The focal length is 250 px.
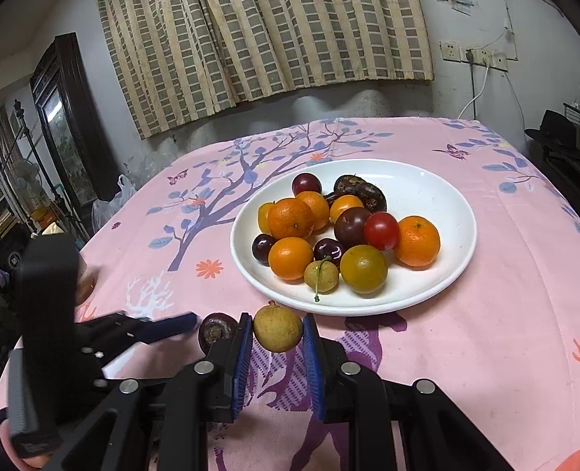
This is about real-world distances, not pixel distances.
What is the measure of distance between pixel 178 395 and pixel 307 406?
0.114m

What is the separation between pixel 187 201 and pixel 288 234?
11.79 inches

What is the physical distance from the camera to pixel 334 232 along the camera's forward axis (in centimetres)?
23.1

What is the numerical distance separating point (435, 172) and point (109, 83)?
167.4 cm

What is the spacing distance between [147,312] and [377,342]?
24.0cm

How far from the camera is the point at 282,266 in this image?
0.691 ft

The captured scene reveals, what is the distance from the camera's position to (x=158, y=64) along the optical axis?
0.879 metres

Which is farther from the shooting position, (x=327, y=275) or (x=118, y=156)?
(x=118, y=156)

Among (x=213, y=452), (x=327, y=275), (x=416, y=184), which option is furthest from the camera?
(x=416, y=184)

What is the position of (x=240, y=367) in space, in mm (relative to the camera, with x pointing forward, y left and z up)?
(80, 18, -48)

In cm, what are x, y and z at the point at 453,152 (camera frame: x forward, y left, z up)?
(37.2, -30.1, 15.9)

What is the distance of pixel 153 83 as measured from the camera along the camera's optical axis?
35.83 inches

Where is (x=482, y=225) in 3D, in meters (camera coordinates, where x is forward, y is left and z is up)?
(0.217, -0.213, 0.016)

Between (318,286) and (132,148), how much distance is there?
161.0 centimetres

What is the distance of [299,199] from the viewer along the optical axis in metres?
0.237

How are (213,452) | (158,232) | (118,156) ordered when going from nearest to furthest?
1. (213,452)
2. (158,232)
3. (118,156)

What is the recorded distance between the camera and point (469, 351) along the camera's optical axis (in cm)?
13.0

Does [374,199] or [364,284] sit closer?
[364,284]

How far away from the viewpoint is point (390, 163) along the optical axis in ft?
1.040

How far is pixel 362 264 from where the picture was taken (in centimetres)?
17.9

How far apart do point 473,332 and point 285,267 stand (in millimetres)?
164

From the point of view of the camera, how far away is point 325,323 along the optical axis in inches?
7.34

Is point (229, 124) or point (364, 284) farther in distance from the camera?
point (229, 124)
